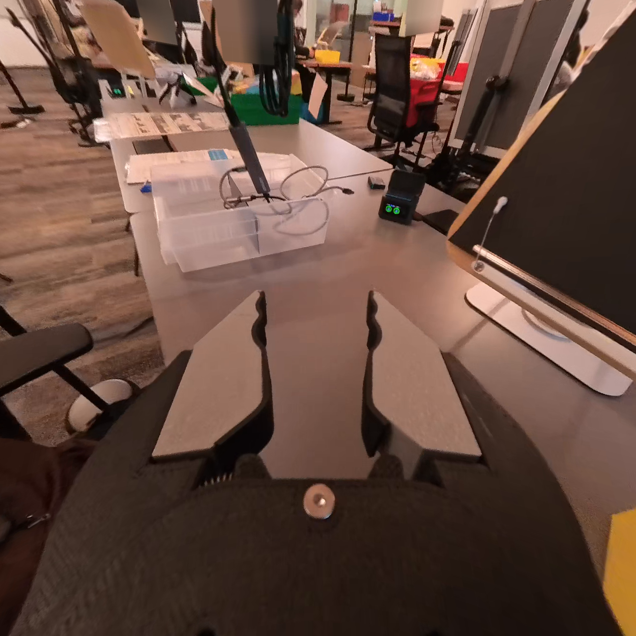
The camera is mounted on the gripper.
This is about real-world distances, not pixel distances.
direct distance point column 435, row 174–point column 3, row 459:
319.1 centimetres
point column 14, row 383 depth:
37.1 centimetres
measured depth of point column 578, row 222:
30.0 centimetres
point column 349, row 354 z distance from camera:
35.9 centimetres
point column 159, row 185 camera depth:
51.6 centimetres
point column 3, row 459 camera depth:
28.2 centimetres
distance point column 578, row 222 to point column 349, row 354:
30.1 centimetres
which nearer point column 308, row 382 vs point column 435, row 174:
point column 308, row 382
